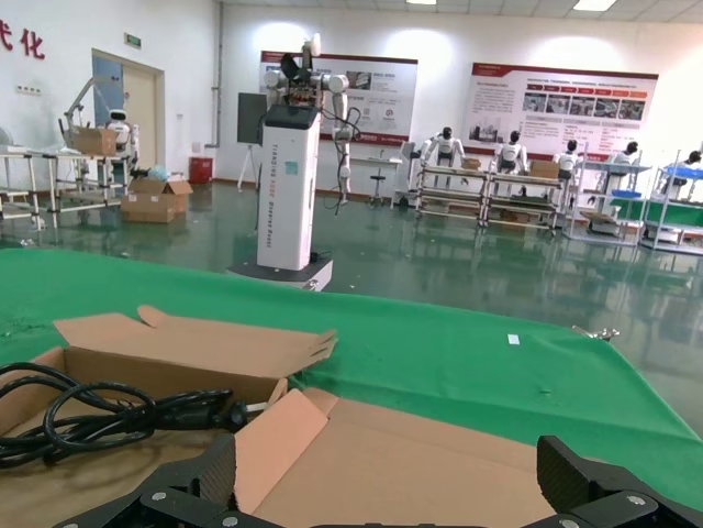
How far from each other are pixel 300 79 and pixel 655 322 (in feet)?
9.619

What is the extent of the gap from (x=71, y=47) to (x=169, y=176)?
6.079 ft

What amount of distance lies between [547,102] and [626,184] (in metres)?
1.537

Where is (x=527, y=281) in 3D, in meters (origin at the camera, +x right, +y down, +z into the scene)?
(1.523, 0.127, 3.760)

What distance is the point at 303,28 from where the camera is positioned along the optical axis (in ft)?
21.154

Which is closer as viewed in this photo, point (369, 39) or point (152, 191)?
point (152, 191)

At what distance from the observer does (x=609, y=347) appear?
0.673 metres

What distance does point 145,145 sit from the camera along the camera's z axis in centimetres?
615.2

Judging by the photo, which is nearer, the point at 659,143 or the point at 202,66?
the point at 659,143

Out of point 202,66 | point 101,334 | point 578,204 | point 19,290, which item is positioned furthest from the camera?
point 202,66

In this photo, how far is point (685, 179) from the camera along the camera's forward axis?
4912mm

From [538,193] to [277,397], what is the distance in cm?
607.1

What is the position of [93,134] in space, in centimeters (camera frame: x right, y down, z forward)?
(-282.6, -143.2, 463.3)

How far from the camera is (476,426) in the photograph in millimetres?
464

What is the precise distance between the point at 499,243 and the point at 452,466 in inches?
192.22

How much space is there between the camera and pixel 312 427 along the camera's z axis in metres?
0.407

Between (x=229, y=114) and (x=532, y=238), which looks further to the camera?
(x=229, y=114)

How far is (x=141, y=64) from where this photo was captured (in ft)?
18.951

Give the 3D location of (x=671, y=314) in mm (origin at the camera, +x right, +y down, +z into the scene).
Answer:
(2415, 361, 3233)

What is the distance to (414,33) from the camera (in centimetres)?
614.8

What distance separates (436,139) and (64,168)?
4.709 meters

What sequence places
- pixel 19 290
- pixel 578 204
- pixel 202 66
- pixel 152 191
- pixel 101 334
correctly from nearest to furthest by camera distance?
1. pixel 101 334
2. pixel 19 290
3. pixel 152 191
4. pixel 578 204
5. pixel 202 66

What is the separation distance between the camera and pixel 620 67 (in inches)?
226.21
